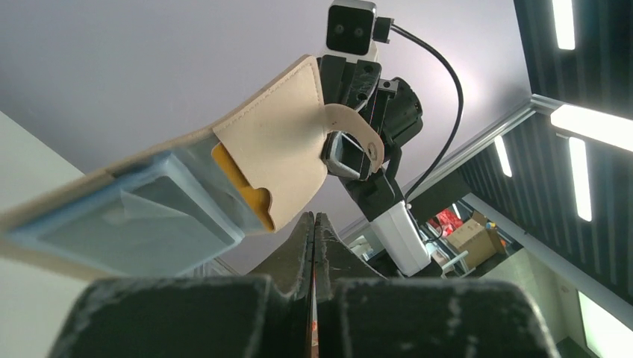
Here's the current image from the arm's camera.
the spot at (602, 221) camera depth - 3015 mm
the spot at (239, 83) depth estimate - 634 mm
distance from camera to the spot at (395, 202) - 415 mm
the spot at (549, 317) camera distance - 4206 mm
